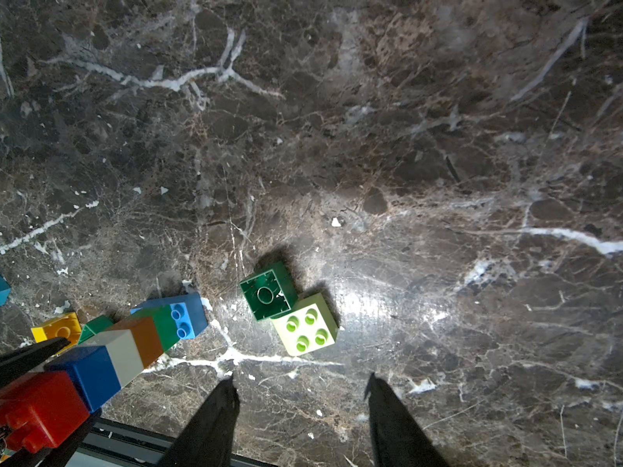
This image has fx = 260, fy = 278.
Q: What's the front-to-back distance from the lime brick at pixel [307, 325] to the surface at [314, 361], relative to the camera, in inches? Number only.
A: 1.1
Q: What's the front-to-back distance from the surface at [113, 90] to the surface at [282, 452], relative to the camera, in inches? Number only.
A: 1.4
Q: What's the front-to-back distance from the surface at [439, 159] to the dark green brick at pixel [268, 294], relative to the camera, in inches? Number only.
A: 1.1
Q: What is the distance between the camera and the surface at [359, 36], in inches? Number only.
A: 6.5
Q: What is the distance between the surface at [64, 428] and the surface at [439, 159], measured point to point, in inches? Number only.
A: 10.4
Q: Identify the one closer to the camera: the surface at [64, 428] or the surface at [26, 38].
A: surface at [64, 428]
